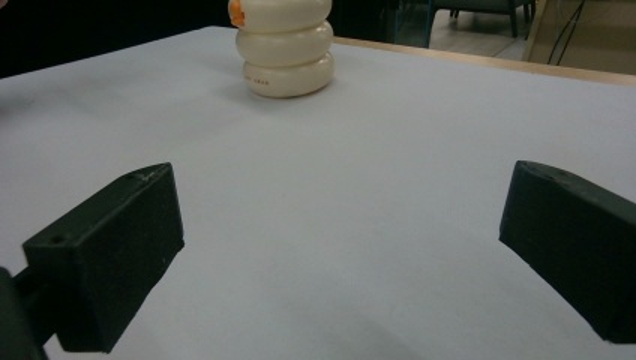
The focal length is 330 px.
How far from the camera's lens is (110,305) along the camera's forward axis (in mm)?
63

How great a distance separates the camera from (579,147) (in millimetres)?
233

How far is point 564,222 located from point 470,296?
88 mm

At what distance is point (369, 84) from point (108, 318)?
0.341 metres

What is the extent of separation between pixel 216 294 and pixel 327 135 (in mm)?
160

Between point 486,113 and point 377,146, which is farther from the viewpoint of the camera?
point 486,113

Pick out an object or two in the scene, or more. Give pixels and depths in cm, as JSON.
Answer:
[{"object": "holder", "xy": [285, 47], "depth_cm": 30.8}]

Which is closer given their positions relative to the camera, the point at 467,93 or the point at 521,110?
the point at 521,110

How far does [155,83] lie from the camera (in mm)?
414

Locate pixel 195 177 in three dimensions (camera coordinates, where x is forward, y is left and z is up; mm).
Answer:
(240, 90, 1)

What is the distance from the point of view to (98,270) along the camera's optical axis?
6.0 cm

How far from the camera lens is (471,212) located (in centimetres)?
19.0

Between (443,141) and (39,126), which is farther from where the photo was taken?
(39,126)

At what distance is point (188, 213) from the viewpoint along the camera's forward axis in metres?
0.209

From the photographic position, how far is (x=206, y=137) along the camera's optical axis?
29.0 cm

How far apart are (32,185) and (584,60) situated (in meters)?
1.603

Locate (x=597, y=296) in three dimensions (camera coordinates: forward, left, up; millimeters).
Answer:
(66, -57, -24)

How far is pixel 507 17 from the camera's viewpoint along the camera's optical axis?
351.5cm
